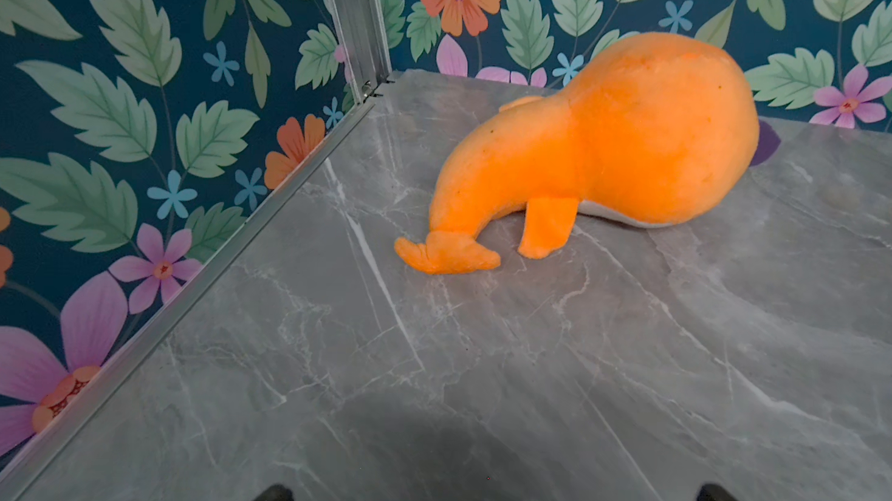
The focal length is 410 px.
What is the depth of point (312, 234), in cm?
27.9
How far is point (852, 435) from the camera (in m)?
0.190
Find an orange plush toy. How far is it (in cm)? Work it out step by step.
Pixel: (636, 148)
Endpoints: (437, 184), (754, 105)
Span in pixels = √((754 - 437)² + (184 - 105)²) = 327 px
True span ≈ 18.4 cm
Distance = focal length × true span / span in pixels = 410 × 18.4 / 327 = 23.1 cm
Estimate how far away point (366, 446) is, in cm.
18.8
